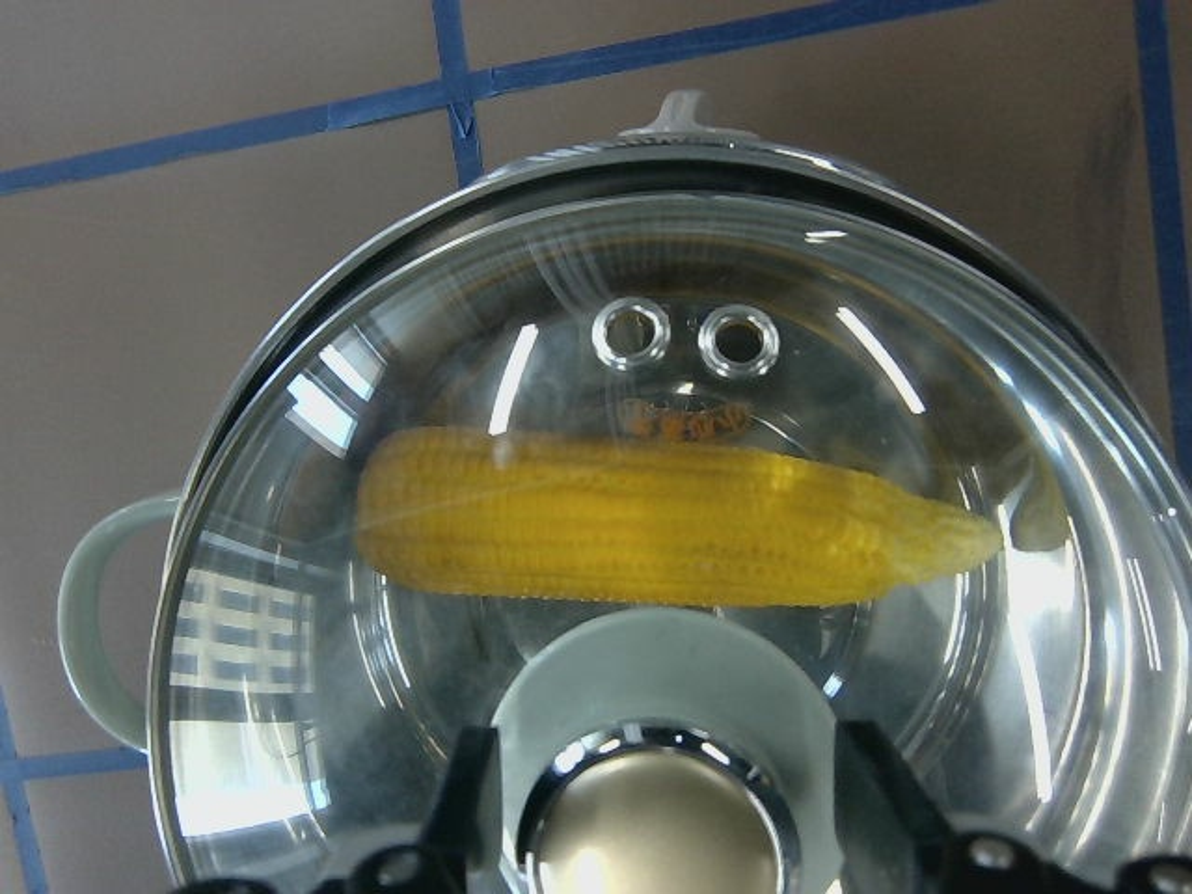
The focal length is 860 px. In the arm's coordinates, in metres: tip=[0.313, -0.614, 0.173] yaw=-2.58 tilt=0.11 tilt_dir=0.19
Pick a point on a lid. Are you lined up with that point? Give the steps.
Lid: at (690, 334)
Where the gripper would land: (665, 765)
Error right in the picture: about 0.005 m
Error up in the picture: about 0.085 m
Picture right, in the arm's axes = (cos(yaw), sin(yaw)) = (cos(-2.58), sin(-2.58)) = (-0.846, -0.533)
Picture up, in the arm's axes = (-sin(yaw), cos(yaw)) = (0.533, -0.846)
Move = error right * picture right + error up * picture up = 0.005 * (-0.846, -0.533) + 0.085 * (0.533, -0.846) = (0.041, -0.075) m
Target = tip + move = (0.313, -0.614) + (0.041, -0.075) = (0.354, -0.689) m
Length of the move = sqrt(0.041^2 + (-0.075)^2) = 0.085 m
Lined up (within 0.02 m)? 0.085 >= 0.02, so no
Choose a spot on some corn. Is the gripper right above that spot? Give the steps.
Corn: at (524, 513)
Where the gripper would land: (665, 765)
Error right in the picture: about -0.040 m
Error up in the picture: about 0.038 m
Picture right, in the arm's axes = (cos(yaw), sin(yaw)) = (cos(-2.58), sin(-2.58)) = (-0.846, -0.533)
Picture up, in the arm's axes = (-sin(yaw), cos(yaw)) = (0.533, -0.846)
Move = error right * picture right + error up * picture up = -0.040 * (-0.846, -0.533) + 0.038 * (0.533, -0.846) = (0.054, -0.011) m
Target = tip + move = (0.313, -0.614) + (0.054, -0.011) = (0.367, -0.625) m
Length of the move = sqrt(0.054^2 + (-0.011)^2) = 0.055 m
Lined up (within 0.02 m)? 0.055 >= 0.02, so no
